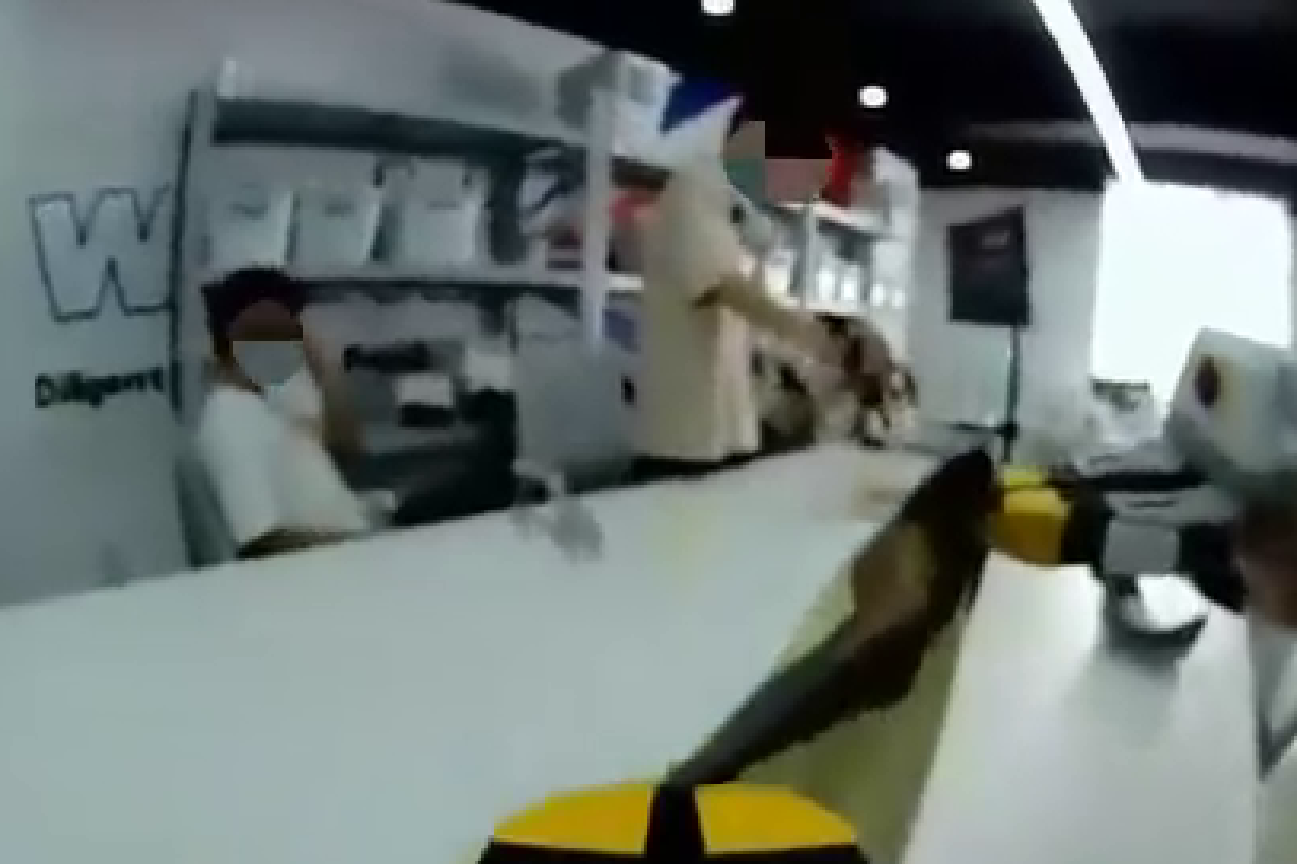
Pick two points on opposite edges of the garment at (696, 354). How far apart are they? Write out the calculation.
Actual size ≈ 70.0 cm
Edge pixels: (696, 167), (696, 460)
Apparent size = 460 − 167 = 293 px
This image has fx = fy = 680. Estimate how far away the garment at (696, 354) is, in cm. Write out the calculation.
Depth = focal length × actual size / apparent size = 680 × 70.0 / 293 = 162.5 cm
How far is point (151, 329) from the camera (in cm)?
192.0
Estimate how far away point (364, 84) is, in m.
2.281
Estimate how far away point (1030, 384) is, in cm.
442.9
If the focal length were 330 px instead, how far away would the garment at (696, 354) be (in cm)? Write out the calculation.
Depth = focal length × actual size / apparent size = 330 × 70.0 / 293 = 78.8 cm
